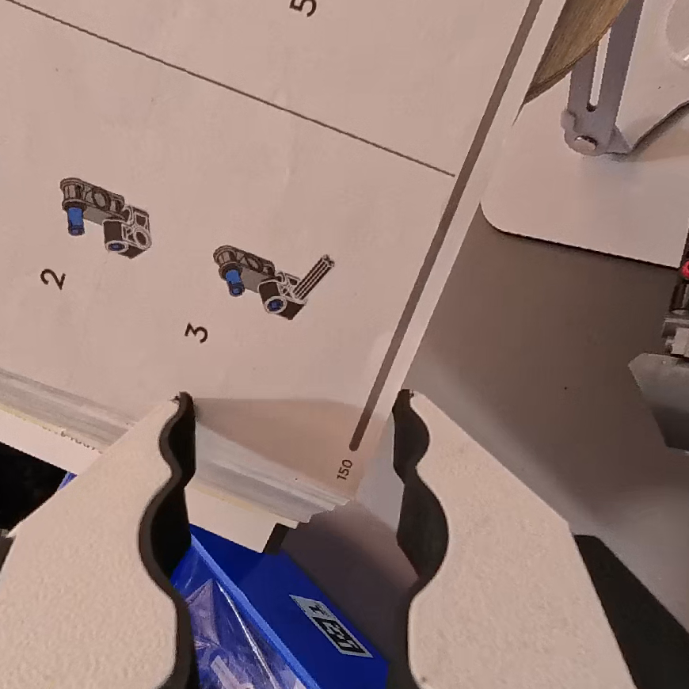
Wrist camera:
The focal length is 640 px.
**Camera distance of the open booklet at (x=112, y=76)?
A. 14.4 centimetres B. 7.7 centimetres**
A

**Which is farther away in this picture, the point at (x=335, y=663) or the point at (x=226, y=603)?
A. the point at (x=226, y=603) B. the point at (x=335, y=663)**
A

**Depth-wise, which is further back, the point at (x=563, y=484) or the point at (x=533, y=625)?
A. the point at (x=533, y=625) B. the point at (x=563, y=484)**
B

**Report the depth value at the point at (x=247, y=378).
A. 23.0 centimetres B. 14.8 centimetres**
B

